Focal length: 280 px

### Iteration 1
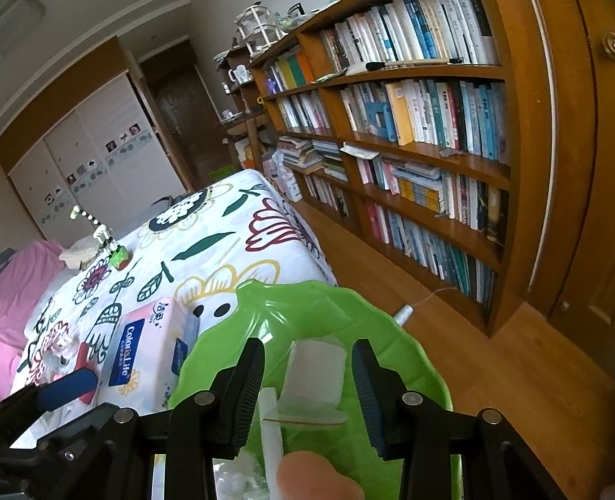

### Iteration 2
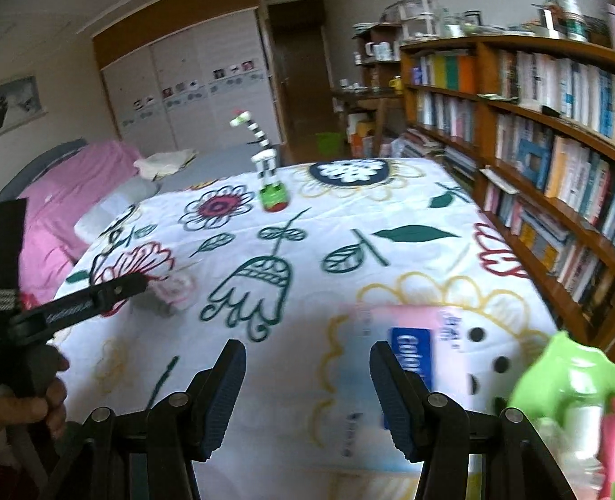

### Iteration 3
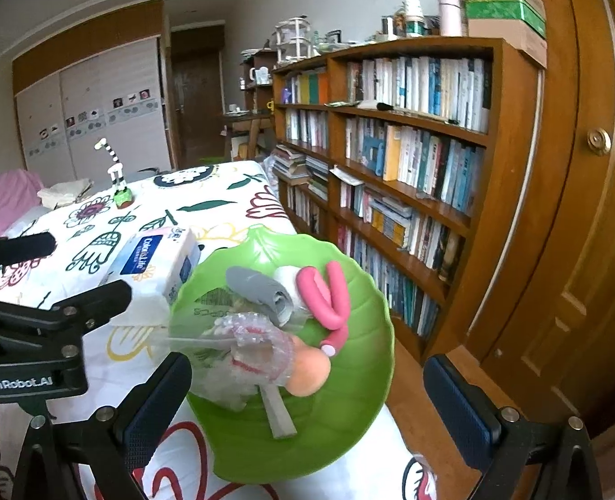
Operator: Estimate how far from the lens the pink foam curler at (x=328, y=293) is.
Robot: Approx. 22.7 centimetres.
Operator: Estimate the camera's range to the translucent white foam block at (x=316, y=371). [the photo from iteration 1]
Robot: Approx. 15.3 centimetres.
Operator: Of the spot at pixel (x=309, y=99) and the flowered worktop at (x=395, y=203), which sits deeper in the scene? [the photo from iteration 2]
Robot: The spot at pixel (x=309, y=99).
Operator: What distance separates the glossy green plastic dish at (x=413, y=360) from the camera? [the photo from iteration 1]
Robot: Approx. 13.6 centimetres.
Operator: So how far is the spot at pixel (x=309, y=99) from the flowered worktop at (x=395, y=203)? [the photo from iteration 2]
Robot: Approx. 506.4 centimetres.
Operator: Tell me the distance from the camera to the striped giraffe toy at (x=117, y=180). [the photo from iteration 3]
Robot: Approx. 47.8 centimetres.
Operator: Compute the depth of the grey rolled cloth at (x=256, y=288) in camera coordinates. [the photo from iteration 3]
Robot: Approx. 20.7 centimetres.
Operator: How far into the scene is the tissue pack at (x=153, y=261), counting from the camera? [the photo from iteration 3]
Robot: Approx. 25.3 centimetres.
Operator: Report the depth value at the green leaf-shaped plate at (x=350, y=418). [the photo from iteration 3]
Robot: Approx. 14.7 centimetres.
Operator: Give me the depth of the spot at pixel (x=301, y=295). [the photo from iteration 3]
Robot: Approx. 21.7 centimetres.
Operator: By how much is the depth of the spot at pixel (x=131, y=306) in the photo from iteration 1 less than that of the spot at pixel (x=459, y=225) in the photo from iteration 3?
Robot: 32.3 centimetres.
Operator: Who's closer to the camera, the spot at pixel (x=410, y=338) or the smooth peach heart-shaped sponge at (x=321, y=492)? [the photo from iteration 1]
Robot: The smooth peach heart-shaped sponge at (x=321, y=492).
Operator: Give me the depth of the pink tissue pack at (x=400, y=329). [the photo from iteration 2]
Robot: Approx. 17.7 centimetres.
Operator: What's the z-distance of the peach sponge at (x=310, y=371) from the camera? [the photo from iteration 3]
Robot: Approx. 17.3 centimetres.
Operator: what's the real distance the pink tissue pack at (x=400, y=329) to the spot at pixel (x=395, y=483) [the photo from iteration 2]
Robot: Approx. 11.3 centimetres.
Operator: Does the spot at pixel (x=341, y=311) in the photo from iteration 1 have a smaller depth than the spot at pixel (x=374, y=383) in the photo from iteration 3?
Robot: No.
